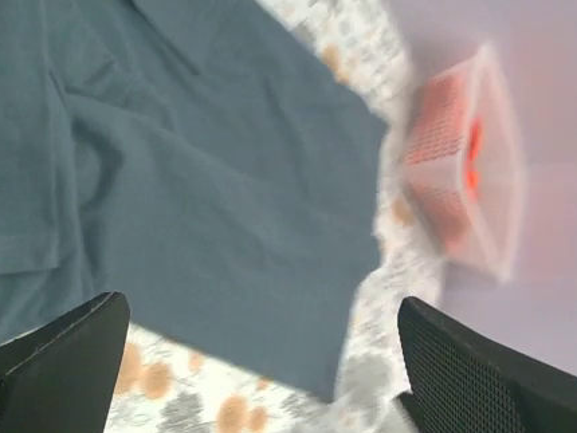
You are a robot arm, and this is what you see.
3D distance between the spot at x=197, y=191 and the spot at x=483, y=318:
68.6 centimetres
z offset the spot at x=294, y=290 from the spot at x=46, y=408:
46.6 centimetres
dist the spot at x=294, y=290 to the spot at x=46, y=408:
47.1 centimetres
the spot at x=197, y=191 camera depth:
42.9 centimetres
